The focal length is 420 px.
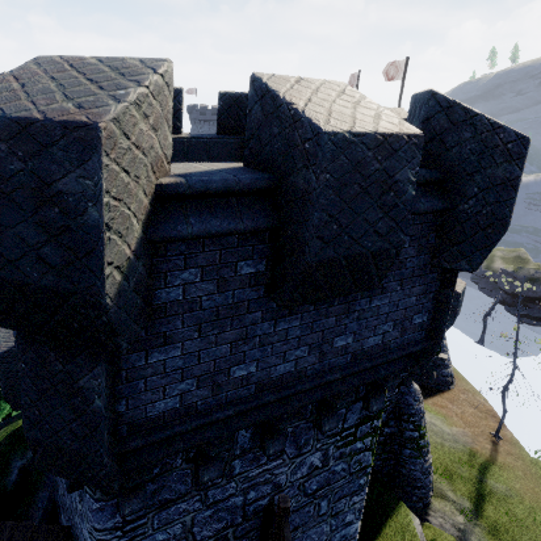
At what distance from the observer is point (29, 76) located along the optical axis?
303 cm

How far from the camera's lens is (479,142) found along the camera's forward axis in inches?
216

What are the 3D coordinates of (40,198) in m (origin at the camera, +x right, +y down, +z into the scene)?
(-1.56, -0.49, 2.63)

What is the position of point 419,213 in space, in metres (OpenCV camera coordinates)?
(1.80, -0.74, 5.44)

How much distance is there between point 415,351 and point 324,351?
180 cm

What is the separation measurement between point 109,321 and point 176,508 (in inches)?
144

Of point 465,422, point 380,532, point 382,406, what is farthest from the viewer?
point 465,422

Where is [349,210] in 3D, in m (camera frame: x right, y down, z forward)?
(0.72, -0.58, 4.05)

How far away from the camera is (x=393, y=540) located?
55.3 ft

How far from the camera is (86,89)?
2.81m

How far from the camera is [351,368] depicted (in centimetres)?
579

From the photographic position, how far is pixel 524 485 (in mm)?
21971

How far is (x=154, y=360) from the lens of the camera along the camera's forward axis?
3.96 m

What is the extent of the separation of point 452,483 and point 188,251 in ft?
70.8

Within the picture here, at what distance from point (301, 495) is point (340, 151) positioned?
224 inches

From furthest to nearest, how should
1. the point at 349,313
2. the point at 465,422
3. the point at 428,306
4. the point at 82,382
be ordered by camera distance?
the point at 465,422 → the point at 428,306 → the point at 349,313 → the point at 82,382

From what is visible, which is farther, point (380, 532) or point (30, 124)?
point (380, 532)

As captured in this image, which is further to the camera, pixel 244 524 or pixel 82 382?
pixel 244 524

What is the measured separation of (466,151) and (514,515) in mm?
20251

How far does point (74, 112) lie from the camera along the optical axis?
253 centimetres

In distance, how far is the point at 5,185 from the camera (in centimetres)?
264

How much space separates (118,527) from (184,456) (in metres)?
1.08

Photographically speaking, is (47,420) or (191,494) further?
(191,494)
